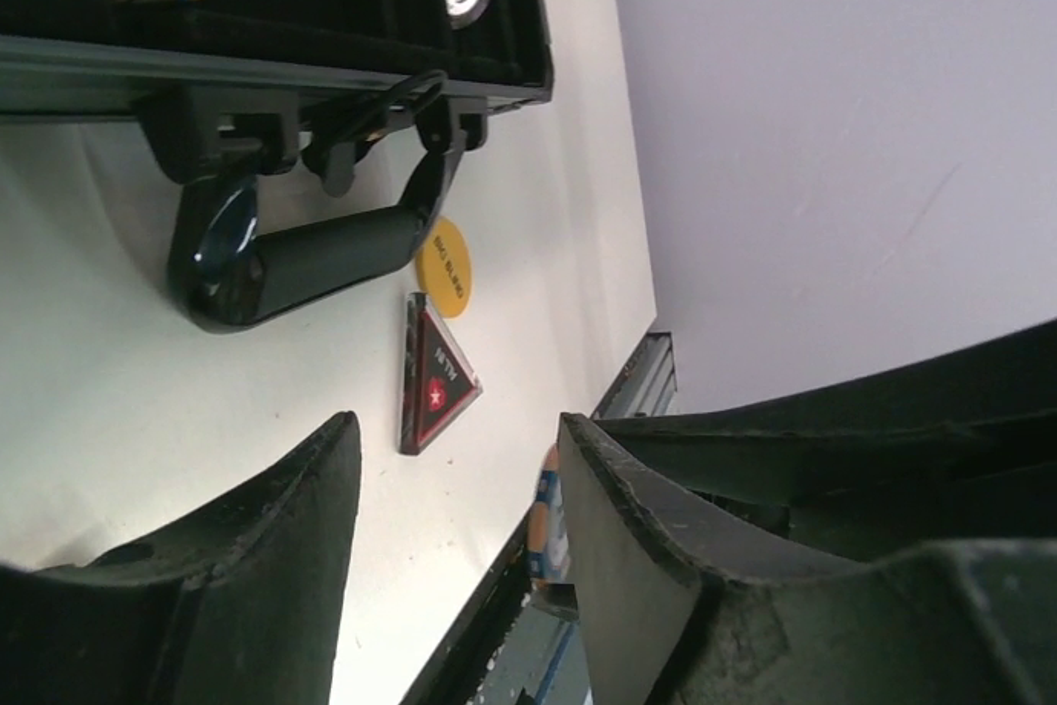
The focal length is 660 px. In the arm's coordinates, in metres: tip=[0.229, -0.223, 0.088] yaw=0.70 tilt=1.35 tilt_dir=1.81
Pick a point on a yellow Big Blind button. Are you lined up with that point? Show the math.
Yellow Big Blind button: pixel (441, 256)
Where the gripper would land if lowered straight down: (199, 436)
Offset right in the image: about 0.129 m
Offset up in the image: about 0.090 m
Image right, in the arm's axes = (cos(yaw), sin(yaw)) = (cos(0.70), sin(0.70)) = (0.765, 0.644)
Image up, in the arm's axes = (-sin(yaw), cos(yaw)) = (-0.644, 0.765)
Move = offset right * image right + offset up * image up = 0.129 * (0.765, 0.644) + 0.090 * (-0.644, 0.765) = (0.041, 0.152) m
Goal = tip + move = (0.229, -0.223) + (0.041, 0.152) = (0.270, -0.071) m
Distance to move = sqrt(0.041^2 + 0.152^2) = 0.157 m
Lined up (within 0.02 m)? 0.157 >= 0.02, so no
